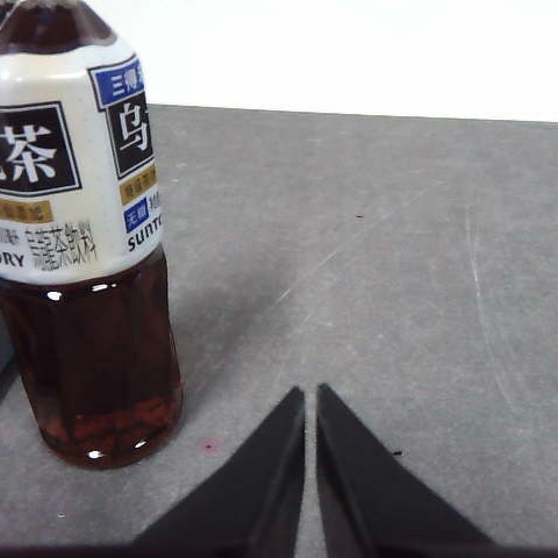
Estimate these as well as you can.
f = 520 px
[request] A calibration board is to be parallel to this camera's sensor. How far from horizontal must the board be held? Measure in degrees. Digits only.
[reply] 55
